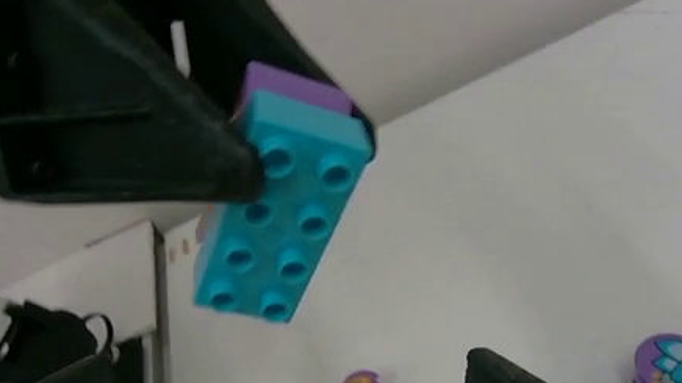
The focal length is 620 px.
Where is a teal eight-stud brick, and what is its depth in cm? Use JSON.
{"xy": [265, 247], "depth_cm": 17.2}
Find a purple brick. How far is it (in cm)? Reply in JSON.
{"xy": [262, 77], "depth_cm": 17.1}
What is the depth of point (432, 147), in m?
0.64
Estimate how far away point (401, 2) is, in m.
0.65
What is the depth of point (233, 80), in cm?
21.6
